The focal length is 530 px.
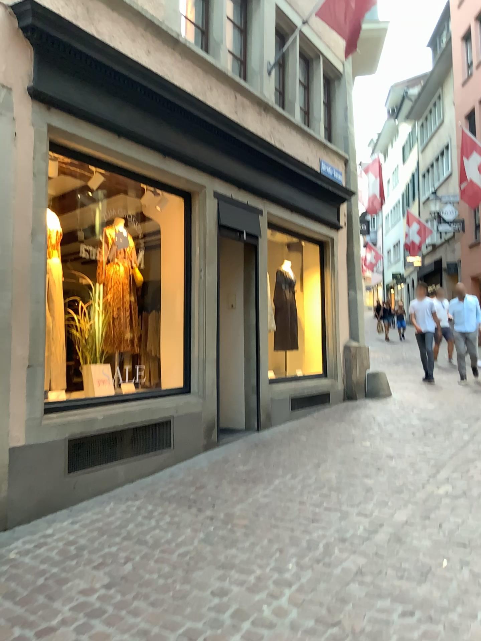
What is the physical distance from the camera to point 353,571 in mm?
2686

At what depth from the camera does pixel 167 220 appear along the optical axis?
481 centimetres

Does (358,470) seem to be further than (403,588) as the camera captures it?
Yes

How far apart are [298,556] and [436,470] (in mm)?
1921

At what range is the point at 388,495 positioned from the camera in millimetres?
3805

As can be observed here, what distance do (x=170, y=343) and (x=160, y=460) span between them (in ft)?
3.35

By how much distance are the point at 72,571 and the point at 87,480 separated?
1193mm

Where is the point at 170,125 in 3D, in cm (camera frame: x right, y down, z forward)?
(-61, -166, 472)

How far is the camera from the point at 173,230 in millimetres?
4816

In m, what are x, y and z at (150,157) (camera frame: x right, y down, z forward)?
(-0.75, -1.32, 4.52)

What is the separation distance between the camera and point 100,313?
4797 mm

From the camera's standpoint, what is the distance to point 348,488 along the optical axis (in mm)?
4004

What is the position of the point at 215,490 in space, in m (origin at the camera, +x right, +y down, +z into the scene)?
(-0.18, 1.33, 4.02)

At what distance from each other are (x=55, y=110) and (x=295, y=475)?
3341mm

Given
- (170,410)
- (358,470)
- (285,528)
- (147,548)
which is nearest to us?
(147,548)

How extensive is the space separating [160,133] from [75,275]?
4.75ft

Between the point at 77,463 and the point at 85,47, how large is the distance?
2990 millimetres

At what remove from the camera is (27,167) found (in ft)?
11.8

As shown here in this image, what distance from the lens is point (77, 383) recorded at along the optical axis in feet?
14.8

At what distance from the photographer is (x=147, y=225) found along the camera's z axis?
15.7ft

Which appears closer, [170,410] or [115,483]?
[115,483]

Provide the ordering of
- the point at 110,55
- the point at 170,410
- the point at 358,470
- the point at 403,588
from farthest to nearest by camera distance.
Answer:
the point at 170,410 > the point at 358,470 > the point at 110,55 > the point at 403,588

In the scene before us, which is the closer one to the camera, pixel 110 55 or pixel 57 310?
pixel 110 55
